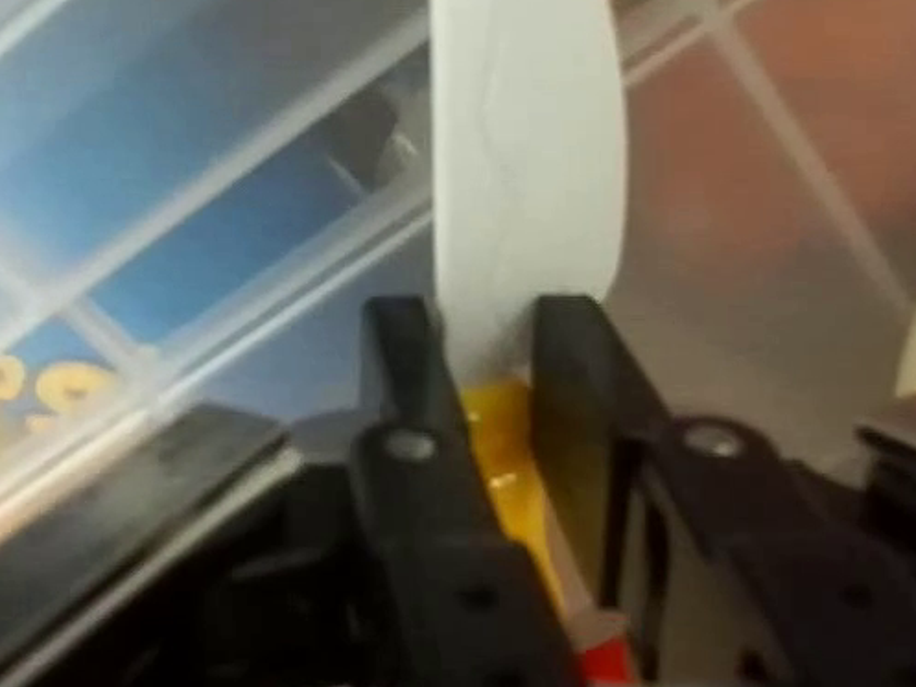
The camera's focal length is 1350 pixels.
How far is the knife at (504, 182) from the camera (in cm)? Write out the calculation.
Actual span ≈ 2.3 cm
Opposite edges: (432, 183), (626, 181)
Apparent span = √((626 - 432)² + (183 - 181)²) = 194 px
Depth = focal length × actual span / apparent span = 1350 × 2.3 / 194 = 16.0 cm
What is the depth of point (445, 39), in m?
0.150
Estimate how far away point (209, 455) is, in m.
0.125
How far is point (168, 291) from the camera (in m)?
0.177
